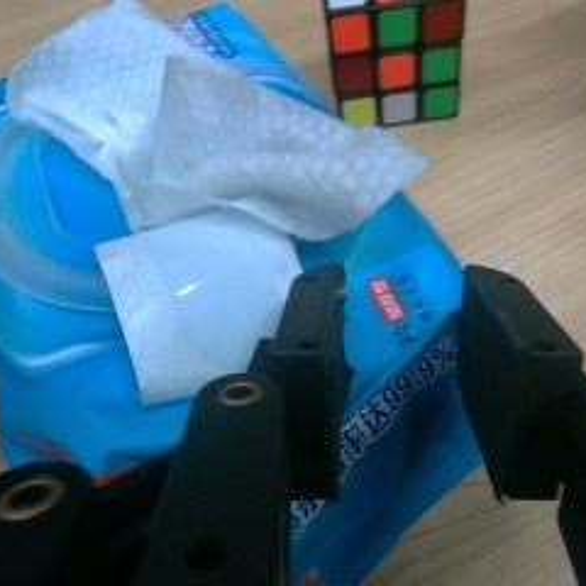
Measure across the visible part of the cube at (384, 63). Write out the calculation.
Physical size ≈ 5.5 cm
Edge pixels: (333, 63), (460, 63)
Size in the image = 460 - 333 = 127 px
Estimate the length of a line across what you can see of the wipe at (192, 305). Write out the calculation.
Physical size ≈ 3.7 cm
Edge pixels: (122, 327), (299, 272)
Size in the image = √((299 - 122)² + (327 - 272)²) = 185 px
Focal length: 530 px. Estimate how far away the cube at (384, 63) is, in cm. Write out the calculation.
Distance from the camera = focal length · physical size / size in the image = 530 · 5.5 / 127 = 23.0 cm
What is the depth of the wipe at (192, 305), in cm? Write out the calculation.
Distance from the camera = focal length · physical size / size in the image = 530 · 3.7 / 185 = 10.6 cm
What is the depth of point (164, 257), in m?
0.112
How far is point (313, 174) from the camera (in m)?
0.122
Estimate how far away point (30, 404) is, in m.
0.107
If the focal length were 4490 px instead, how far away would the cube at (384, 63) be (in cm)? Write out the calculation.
Distance from the camera = focal length · physical size / size in the image = 4490 · 5.5 / 127 = 194.4 cm
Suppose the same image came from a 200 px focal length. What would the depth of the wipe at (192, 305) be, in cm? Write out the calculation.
Distance from the camera = focal length · physical size / size in the image = 200 · 3.7 / 185 = 4.0 cm
